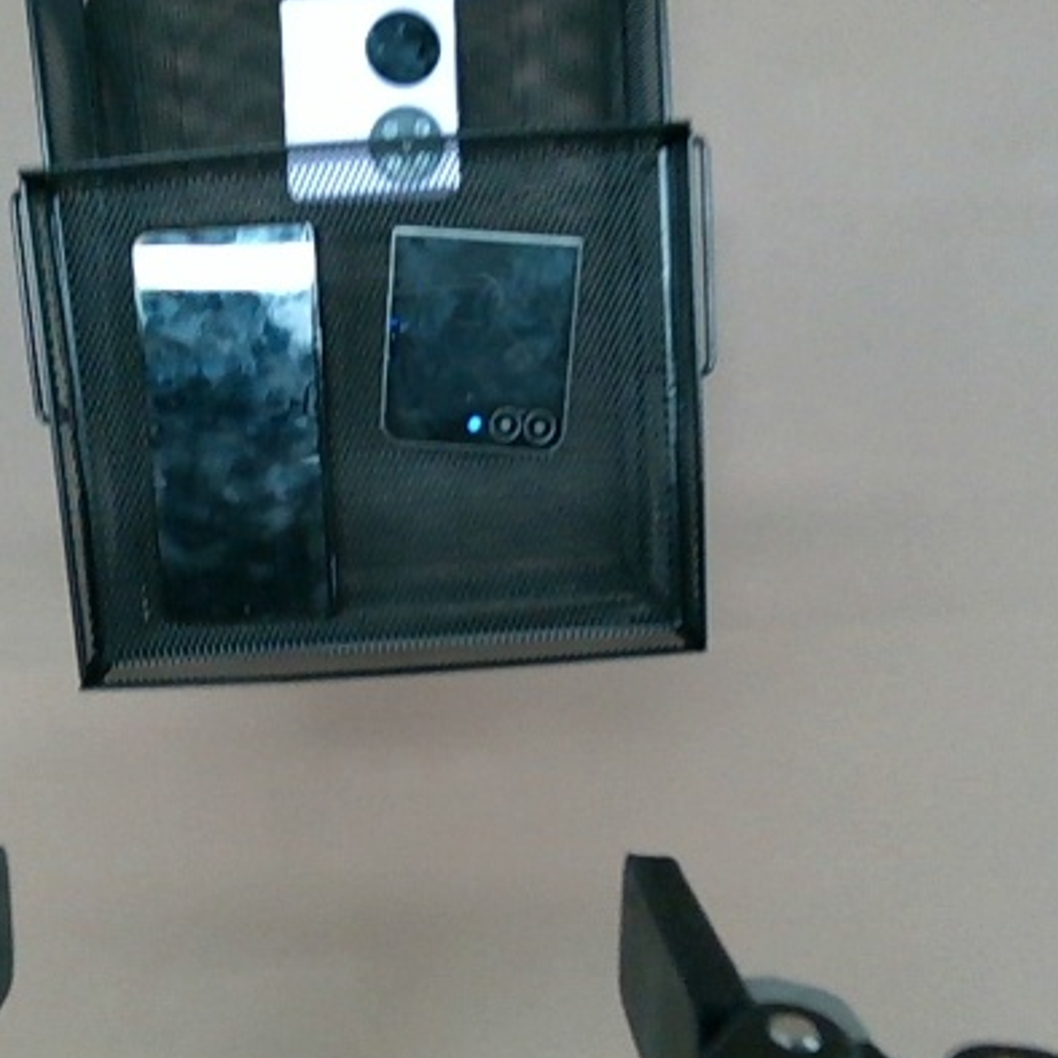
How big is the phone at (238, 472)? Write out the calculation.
Real span ≈ 15.8 cm
Edge pixels: (222, 229), (248, 620)
Span in the image = √((248 - 222)² + (620 - 229)²) = 392 px
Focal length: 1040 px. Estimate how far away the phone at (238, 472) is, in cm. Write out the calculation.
Distance from the camera = focal length · real span / span in the image = 1040 · 15.8 / 392 = 41.9 cm
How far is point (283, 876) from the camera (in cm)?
58.1
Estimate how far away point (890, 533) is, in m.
0.552
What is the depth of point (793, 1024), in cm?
10.4
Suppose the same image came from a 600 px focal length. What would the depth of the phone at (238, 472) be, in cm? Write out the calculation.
Distance from the camera = focal length · real span / span in the image = 600 · 15.8 / 392 = 24.2 cm
